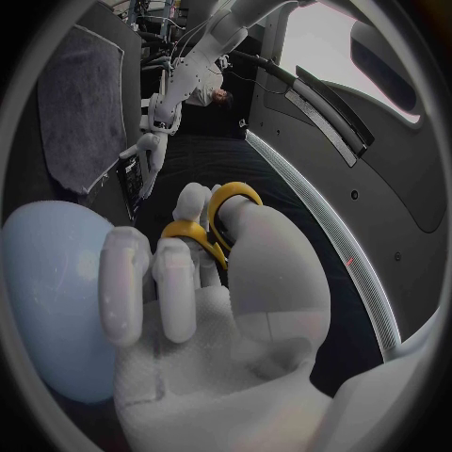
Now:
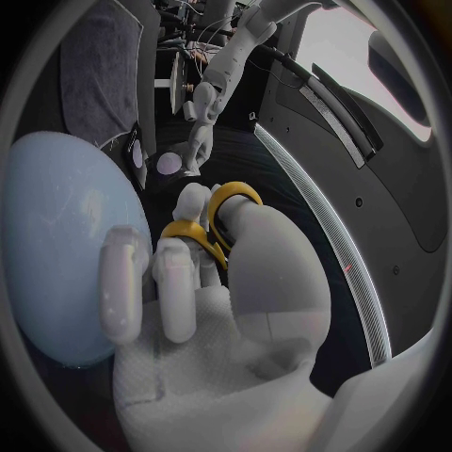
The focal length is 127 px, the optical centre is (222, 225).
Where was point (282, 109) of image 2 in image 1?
[271, 113]
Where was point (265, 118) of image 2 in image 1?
[254, 123]
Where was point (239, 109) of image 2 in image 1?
[229, 118]
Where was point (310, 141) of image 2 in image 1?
[301, 141]
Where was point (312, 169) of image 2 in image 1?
[305, 169]
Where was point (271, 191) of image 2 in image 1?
[267, 195]
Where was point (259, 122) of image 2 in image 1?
[249, 128]
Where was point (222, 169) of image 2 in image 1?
[216, 181]
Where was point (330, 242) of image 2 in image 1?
[329, 239]
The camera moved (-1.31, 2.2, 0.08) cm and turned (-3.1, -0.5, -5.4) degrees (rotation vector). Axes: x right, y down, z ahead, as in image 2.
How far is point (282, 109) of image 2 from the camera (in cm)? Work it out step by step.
Same point in image 1: (271, 113)
Lens distortion: too large to triangulate
Depth ≈ 169.5 cm
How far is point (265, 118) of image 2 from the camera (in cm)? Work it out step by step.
Same point in image 1: (254, 123)
Lens distortion: too large to triangulate
Depth ≈ 222.8 cm
